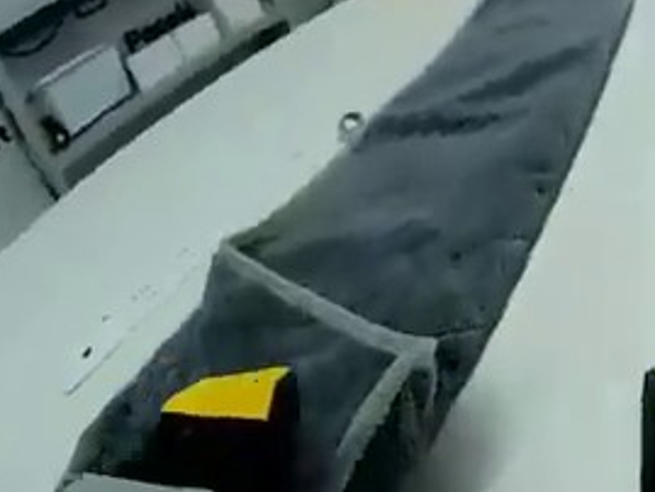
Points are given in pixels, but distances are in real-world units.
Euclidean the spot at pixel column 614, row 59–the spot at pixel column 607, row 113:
2.9 inches.
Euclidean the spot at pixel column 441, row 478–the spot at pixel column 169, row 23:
110.3 inches.
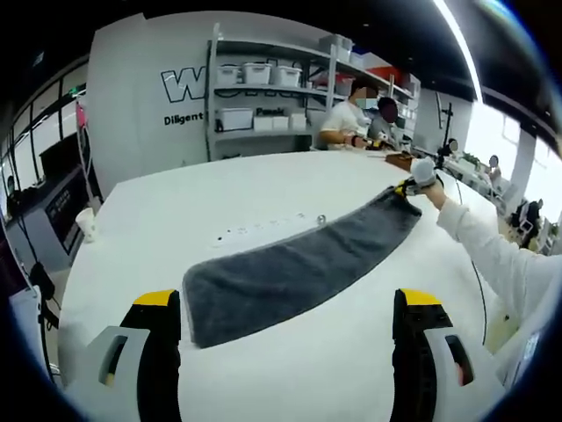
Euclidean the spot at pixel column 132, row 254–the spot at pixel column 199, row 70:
96.2 inches.
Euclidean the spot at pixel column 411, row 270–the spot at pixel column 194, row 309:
17.8 inches.
